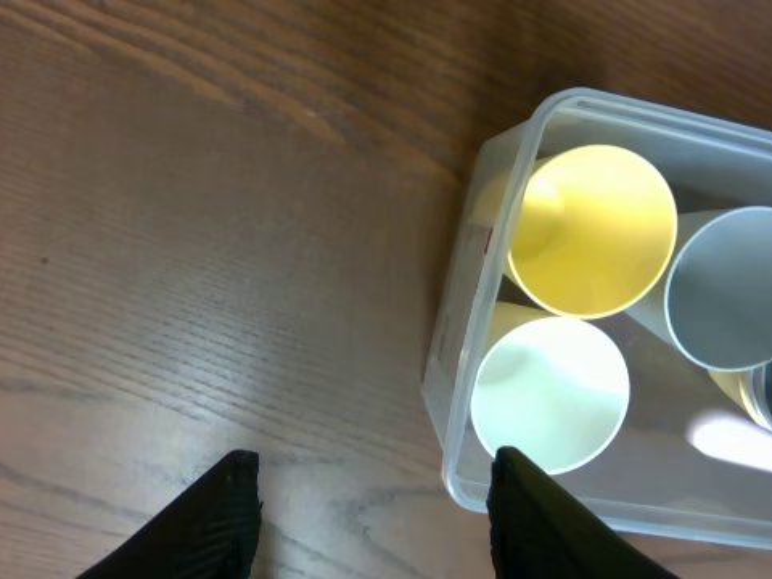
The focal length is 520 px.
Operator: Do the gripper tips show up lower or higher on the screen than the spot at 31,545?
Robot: Higher
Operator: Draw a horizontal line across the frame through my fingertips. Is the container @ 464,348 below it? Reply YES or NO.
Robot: NO
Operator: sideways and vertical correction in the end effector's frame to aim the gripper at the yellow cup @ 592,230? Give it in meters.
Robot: Right 0.121 meters, then down 0.021 meters
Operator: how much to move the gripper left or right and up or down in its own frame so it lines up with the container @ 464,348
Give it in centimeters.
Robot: Right 4.3 centimeters, then down 4.7 centimeters
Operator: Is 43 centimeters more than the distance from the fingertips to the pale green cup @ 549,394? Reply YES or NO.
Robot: YES
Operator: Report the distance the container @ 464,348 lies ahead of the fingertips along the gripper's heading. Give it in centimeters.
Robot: 11.8 centimeters
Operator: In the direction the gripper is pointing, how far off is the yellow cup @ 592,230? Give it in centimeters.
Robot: 19.1 centimeters
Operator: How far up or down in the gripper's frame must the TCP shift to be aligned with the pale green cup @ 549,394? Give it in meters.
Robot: Down 0.085 meters
